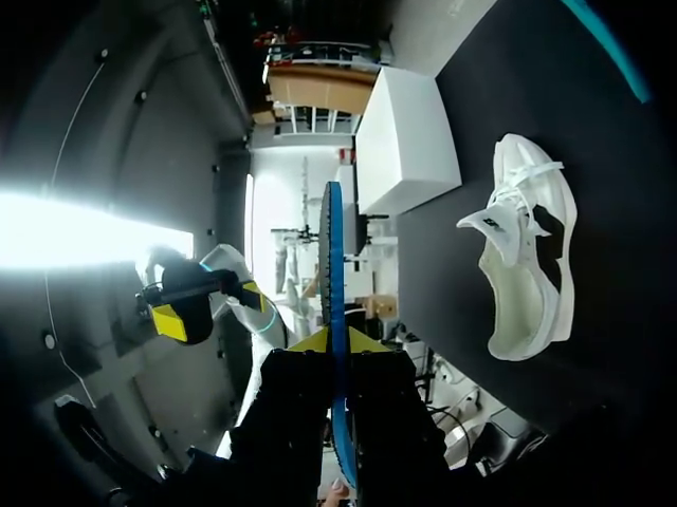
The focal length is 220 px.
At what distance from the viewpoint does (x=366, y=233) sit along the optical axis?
160.9 cm

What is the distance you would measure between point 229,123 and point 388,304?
4.609 metres

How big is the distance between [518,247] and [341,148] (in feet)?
16.355

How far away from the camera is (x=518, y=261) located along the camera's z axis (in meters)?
0.163

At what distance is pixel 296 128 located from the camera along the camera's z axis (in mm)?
4427

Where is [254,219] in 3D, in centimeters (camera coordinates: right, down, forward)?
(-182.9, -64.5, 452.4)

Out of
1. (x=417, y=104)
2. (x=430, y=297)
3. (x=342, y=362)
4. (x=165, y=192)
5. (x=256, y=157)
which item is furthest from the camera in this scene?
(x=256, y=157)

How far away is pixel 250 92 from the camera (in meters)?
3.710

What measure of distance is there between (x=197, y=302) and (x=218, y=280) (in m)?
0.043

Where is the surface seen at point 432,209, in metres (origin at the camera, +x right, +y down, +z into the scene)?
(0.237, -0.102, 0.536)

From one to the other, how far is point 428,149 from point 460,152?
0.247ft

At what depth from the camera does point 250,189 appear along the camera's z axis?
445.2 cm

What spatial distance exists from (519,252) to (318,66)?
3.453m

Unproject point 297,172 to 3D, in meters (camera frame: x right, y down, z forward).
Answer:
(-0.919, -1.669, 4.624)

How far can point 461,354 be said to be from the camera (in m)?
0.393

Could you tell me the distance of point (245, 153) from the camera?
14.518 feet

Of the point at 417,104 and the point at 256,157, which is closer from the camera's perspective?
the point at 417,104

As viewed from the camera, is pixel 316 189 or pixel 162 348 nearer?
pixel 162 348

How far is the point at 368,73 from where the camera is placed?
250.9cm

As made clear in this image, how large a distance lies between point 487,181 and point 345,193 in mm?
1385

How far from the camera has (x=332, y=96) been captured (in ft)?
9.342

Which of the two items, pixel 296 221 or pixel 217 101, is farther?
pixel 296 221

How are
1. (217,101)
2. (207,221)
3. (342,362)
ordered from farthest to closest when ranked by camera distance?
1. (207,221)
2. (217,101)
3. (342,362)
